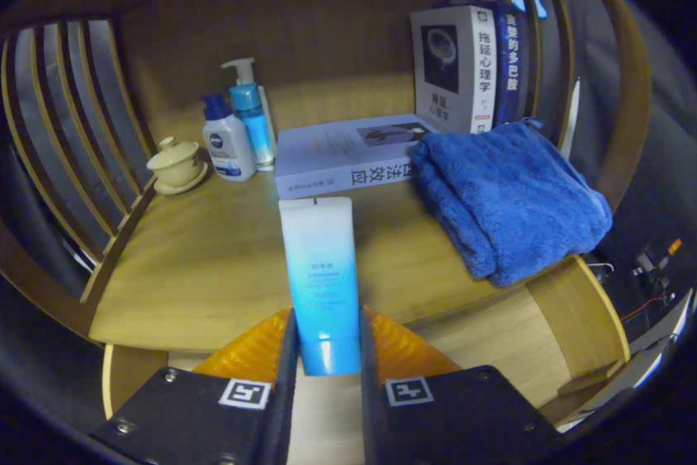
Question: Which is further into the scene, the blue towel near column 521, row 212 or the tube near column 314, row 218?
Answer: Probably the blue towel.

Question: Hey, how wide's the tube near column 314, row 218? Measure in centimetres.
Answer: The tube near column 314, row 218: about 3.3 centimetres.

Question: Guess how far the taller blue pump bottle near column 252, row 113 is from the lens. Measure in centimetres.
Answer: The taller blue pump bottle near column 252, row 113 sits about 31.6 centimetres away.

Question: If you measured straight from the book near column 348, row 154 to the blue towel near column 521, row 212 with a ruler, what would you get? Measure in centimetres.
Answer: About 20.7 centimetres apart.

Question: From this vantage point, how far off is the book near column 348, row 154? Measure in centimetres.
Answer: It's roughly 31.5 centimetres from the lens.

